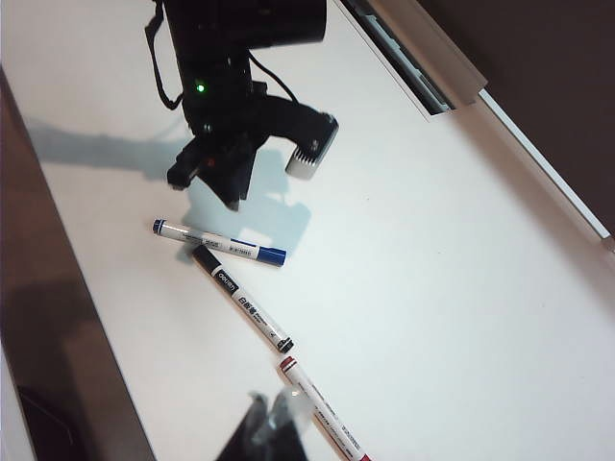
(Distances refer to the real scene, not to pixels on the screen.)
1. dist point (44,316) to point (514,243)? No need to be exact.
Roughly 43 in
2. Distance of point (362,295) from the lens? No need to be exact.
Roughly 20 in
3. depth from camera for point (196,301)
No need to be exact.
Roughly 18 in
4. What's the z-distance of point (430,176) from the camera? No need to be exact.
Roughly 26 in
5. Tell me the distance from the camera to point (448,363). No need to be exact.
Roughly 20 in
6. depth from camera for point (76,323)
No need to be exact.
Roughly 43 in
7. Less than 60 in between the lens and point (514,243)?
Yes
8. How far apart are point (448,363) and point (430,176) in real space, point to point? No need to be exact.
Roughly 11 in
